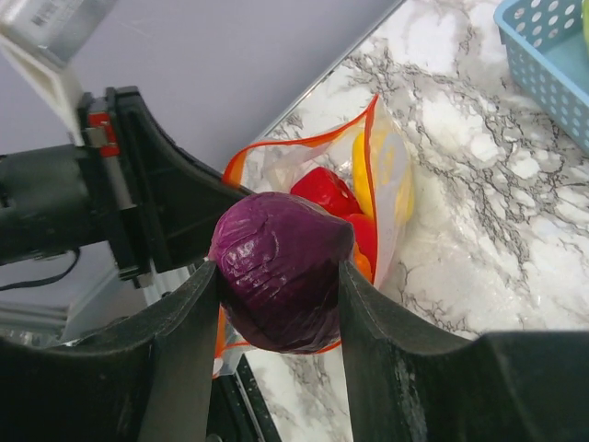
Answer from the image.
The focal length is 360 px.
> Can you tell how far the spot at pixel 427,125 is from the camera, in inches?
16.2in or so.
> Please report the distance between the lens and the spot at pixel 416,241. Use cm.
37.1cm, roughly.
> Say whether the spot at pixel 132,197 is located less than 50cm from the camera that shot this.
Yes
